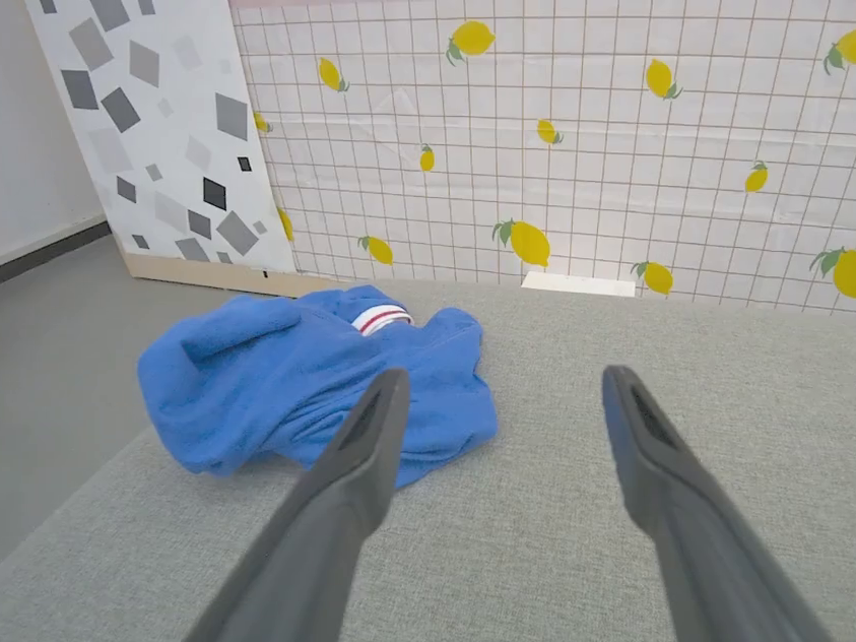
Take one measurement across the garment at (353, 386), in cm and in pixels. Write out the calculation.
Physical span ≈ 19.8 cm
Endpoints: (140, 386), (486, 386)
Span in the image = 486 - 140 = 346 px
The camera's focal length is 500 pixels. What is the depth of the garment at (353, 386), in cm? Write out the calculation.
Depth = focal length · physical span / span in the image = 500 · 19.8 / 346 = 28.6 cm
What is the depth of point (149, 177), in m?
1.187
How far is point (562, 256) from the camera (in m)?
1.008
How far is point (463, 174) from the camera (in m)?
0.967
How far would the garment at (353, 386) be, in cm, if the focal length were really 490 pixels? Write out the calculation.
Depth = focal length · physical span / span in the image = 490 · 19.8 / 346 = 28.0 cm
